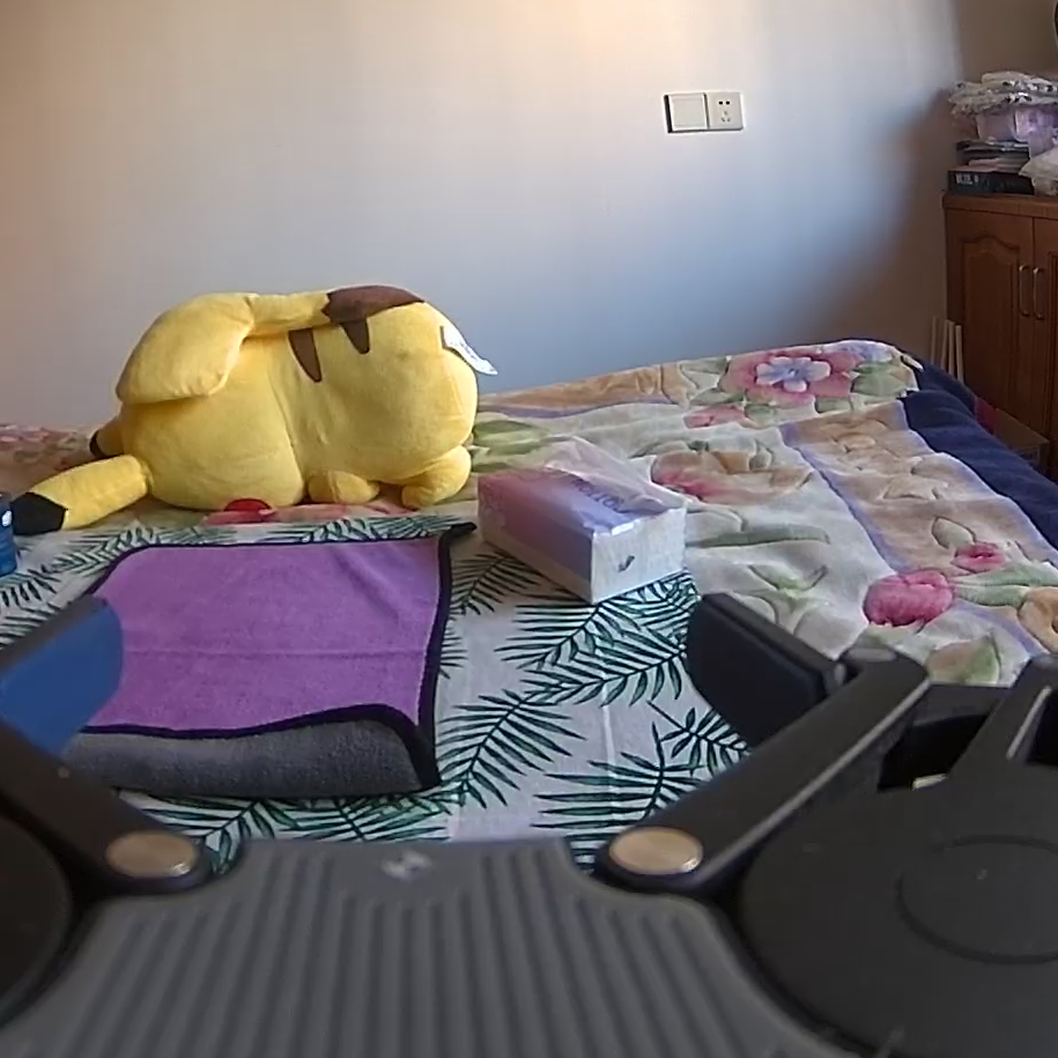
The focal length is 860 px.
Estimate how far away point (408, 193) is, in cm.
182.6
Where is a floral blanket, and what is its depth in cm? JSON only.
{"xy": [831, 518], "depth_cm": 68.6}
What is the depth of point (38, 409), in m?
2.054
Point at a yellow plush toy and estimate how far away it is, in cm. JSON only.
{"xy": [331, 398], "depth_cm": 86.5}
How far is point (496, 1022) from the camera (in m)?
0.040
